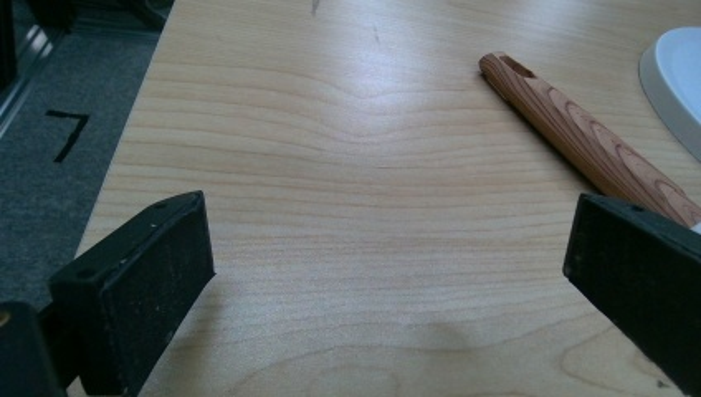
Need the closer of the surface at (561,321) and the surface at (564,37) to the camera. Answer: surface at (561,321)
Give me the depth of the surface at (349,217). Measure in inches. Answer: 5.0
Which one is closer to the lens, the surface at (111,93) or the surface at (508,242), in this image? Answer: surface at (508,242)
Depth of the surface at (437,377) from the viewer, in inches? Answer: 4.0
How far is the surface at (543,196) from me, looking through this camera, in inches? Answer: 5.9
